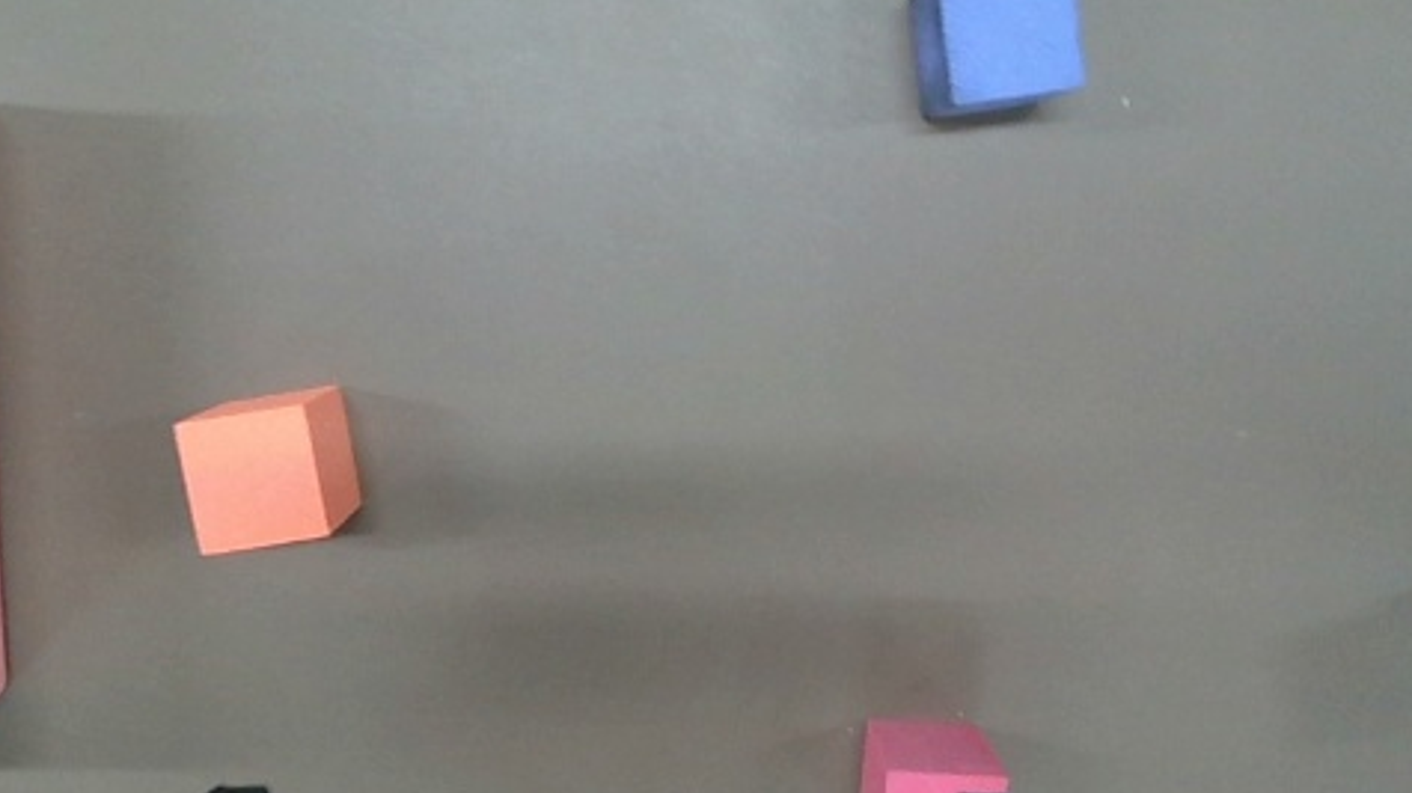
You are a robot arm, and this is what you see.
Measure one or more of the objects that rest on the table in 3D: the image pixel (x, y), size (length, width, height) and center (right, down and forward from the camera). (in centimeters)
orange cube: [271, 470]; [6.6, 6.6, 6.3]; [-20.2, 3.0, 54.4] cm

